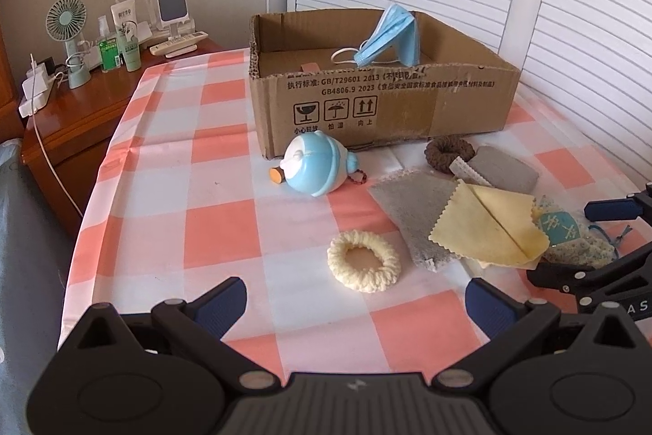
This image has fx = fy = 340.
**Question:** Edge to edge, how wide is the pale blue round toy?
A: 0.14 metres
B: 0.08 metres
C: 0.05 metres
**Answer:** C

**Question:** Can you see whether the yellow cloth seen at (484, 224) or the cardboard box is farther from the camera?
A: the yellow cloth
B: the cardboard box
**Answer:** B

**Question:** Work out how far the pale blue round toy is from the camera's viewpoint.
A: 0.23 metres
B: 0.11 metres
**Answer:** A

